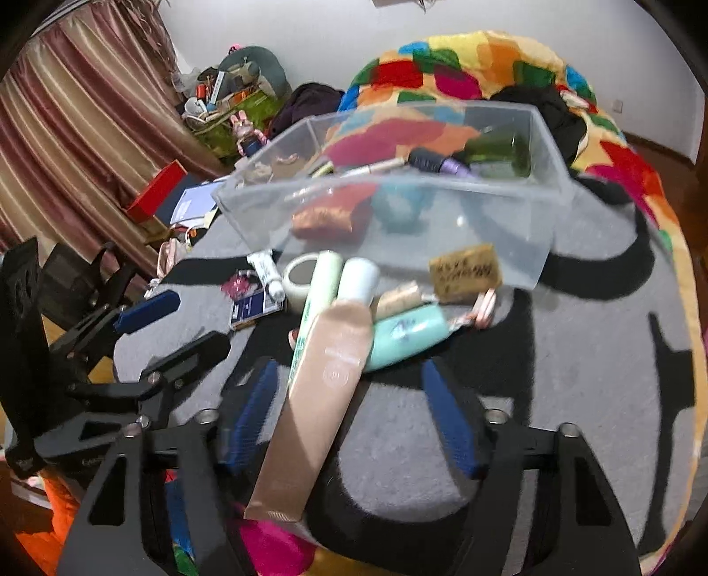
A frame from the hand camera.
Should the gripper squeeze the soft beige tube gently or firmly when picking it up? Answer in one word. Gently
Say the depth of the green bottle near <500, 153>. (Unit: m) 0.176 m
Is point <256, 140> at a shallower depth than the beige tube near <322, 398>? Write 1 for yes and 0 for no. 0
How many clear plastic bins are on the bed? There is one clear plastic bin on the bed.
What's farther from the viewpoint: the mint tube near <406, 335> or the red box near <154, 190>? the red box
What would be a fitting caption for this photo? A robot gripper hovers over assorted small items beside a clear plastic bin on a bed.
